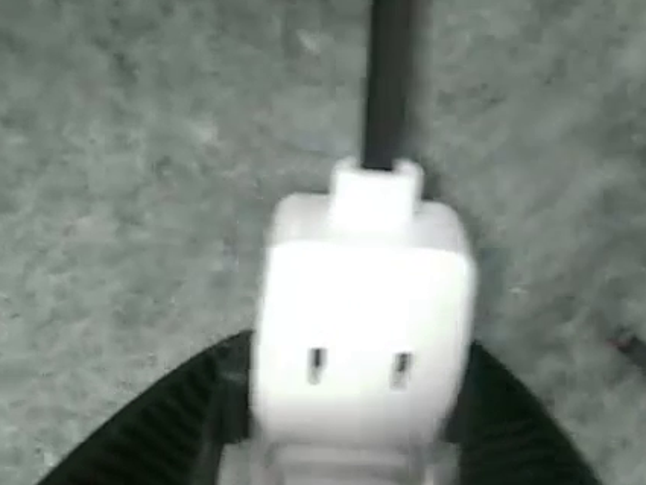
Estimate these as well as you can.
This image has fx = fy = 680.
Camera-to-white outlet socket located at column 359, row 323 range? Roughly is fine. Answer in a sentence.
The camera is 98 mm from the white outlet socket located at column 359, row 323.
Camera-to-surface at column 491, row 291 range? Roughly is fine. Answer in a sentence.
The camera is 113 mm from the surface at column 491, row 291.
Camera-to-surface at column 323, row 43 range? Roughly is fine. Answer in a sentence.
The camera is 96 mm from the surface at column 323, row 43.
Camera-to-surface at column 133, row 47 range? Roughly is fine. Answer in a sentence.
The camera is 97 mm from the surface at column 133, row 47.
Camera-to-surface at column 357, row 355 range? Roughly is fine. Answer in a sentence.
The camera is 100 mm from the surface at column 357, row 355.
